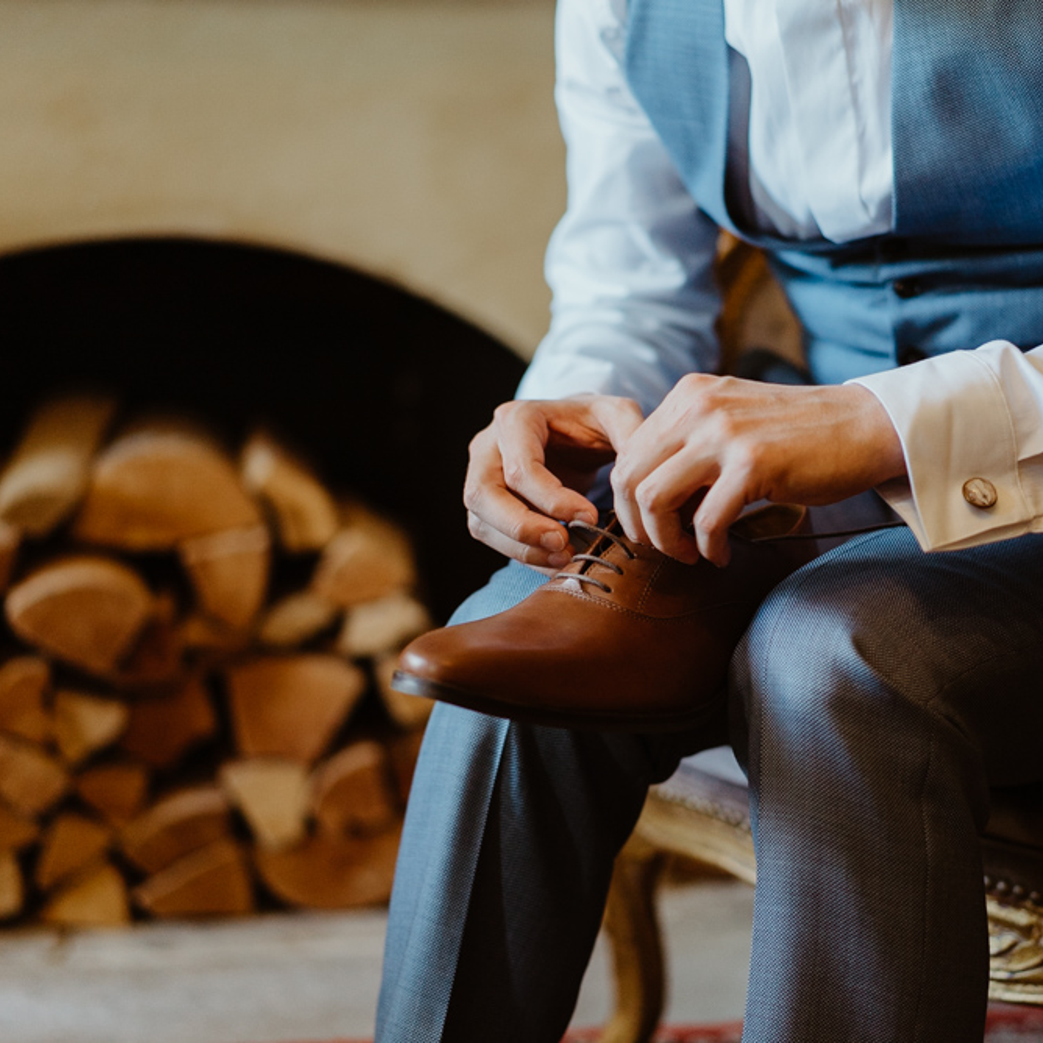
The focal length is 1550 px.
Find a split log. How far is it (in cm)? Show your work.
Position in the image: (163, 491)
Opposite edges: (83, 501), (239, 483)
Apparent span = sqrt((239 - 83)^2 + (501 - 483)^2) = 157 px
Physical span: about 15.3 cm
Depth = focal length * physical span / apparent span = 1550 * 15.3 / 157 = 151.1 cm
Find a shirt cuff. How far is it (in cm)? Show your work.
Position in the image: (953, 452)
Opposite edges: (929, 359), (976, 544)
Apparent span = sqrt((976 - 929)^2 + (544 - 359)^2) = 191 px
Physical span: about 9.7 cm
Depth = focal length * physical span / apparent span = 1550 * 9.7 / 191 = 78.7 cm
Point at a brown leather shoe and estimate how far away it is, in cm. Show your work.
Position in the image: (611, 636)
Opposite edges: (395, 689), (808, 555)
Apparent span = sqrt((808 - 395)^2 + (689 - 555)^2) = 434 px
Physical span: about 22.6 cm
Depth = focal length * physical span / apparent span = 1550 * 22.6 / 434 = 80.7 cm
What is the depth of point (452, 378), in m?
1.802
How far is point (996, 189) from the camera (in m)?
0.927
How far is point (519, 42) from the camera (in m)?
1.545
